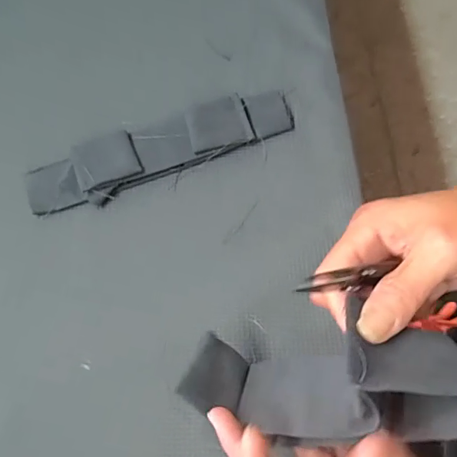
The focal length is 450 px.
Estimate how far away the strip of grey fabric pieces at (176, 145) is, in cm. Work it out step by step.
Edges: (28, 200), (286, 98)
Actual size ~ 23.5 cm
Size in pixels = sqrt((286 - 28)**2 + (200 - 98)**2) = 277 px
Depth = focal length * actual size / size in pixels = 450 * 23.5 / 277 = 38.2 cm
